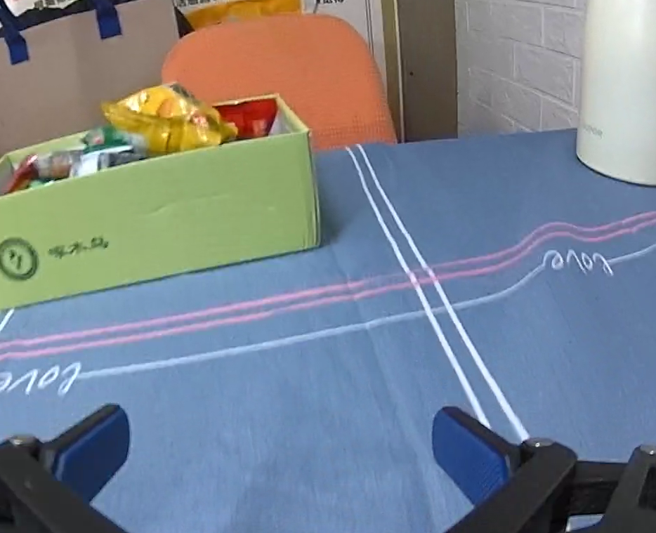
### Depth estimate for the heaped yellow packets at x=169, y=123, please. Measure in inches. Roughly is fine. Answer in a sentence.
From where the picture was taken, the heaped yellow packets at x=169, y=123 is about 13in away.

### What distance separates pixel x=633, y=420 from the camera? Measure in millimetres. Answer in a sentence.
The distance between the lens and pixel x=633, y=420 is 219mm.

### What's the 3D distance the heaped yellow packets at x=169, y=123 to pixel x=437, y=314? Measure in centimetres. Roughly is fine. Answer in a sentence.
The distance separating the heaped yellow packets at x=169, y=123 and pixel x=437, y=314 is roughly 22cm.

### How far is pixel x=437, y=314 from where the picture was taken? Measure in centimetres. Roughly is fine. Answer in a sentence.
In camera coordinates, pixel x=437, y=314 has a depth of 31cm.

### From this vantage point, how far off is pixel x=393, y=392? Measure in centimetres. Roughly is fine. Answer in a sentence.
From the viewpoint of this photo, pixel x=393, y=392 is 26cm away.

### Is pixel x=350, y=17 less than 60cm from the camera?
no

